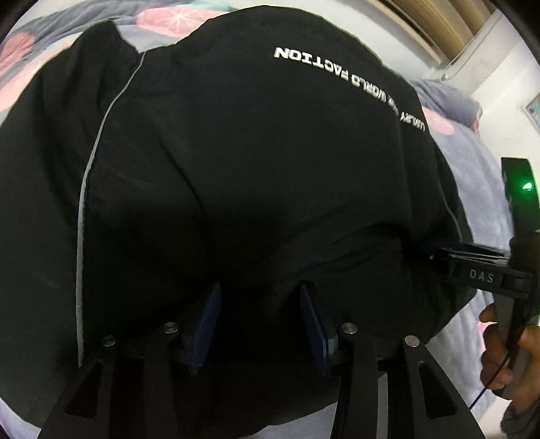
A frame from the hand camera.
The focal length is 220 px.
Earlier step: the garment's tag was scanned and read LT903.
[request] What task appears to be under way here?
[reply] Someone seems to be handling or folding a black garment with grippers.
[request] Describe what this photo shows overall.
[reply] A large black garment with pale lettering and thin light piping is spread over a patterned, pale fabric surface. Two dark gripper fingers reach in from the bottom edge, and a hand holding a black device is visible at the right.
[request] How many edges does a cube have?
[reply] A cube has twelve edges.
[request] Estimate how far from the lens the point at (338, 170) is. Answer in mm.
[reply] 128
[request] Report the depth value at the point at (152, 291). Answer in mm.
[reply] 102
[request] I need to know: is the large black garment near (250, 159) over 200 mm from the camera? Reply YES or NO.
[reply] NO
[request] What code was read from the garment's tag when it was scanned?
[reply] The tag's code was LT903.
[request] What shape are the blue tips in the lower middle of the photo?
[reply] Narrow and elongated
